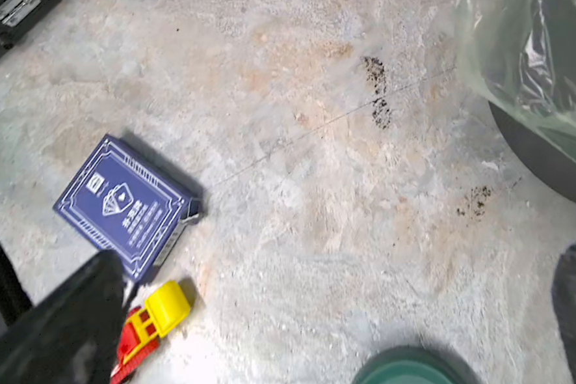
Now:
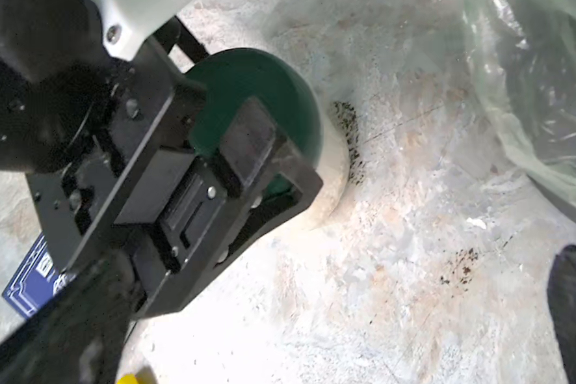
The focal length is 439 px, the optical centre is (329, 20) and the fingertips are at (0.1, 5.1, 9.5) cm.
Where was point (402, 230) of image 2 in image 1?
[424, 169]
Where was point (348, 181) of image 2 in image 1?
[376, 126]
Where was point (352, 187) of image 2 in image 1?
[379, 131]
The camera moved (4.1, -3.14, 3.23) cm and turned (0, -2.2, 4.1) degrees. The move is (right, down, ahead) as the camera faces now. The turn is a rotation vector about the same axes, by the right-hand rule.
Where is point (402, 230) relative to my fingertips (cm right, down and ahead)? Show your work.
Match in image 1: (424, 169)
Lens distortion: small
Corrected for the turn = (424, 169) rotated by (0, 2.2, -4.1) degrees = (452, 163)
Disparity in y = 163 - 230 = -67 px
Pixels from centre = 163 - 20 = 143 px
Depth = (focal length * move down - pixels from centre * move ahead) / disparity = (439 * (-3.14) - 143 * 3.23) / (-67) = (-1378.46 - 461.89) / (-67) = -1840.35 / (-67) = 27.5 cm
Right of the camera ~ 4.6 cm
Down from the camera ~ 12.3 cm
From the fingertips = (right, down, depth) - fingertips = (4.6, 12.3, 27.5) - (0.1, 5.1, 9.5) = (4.5, 7.2, 18.0) cm
Between the fingers? no
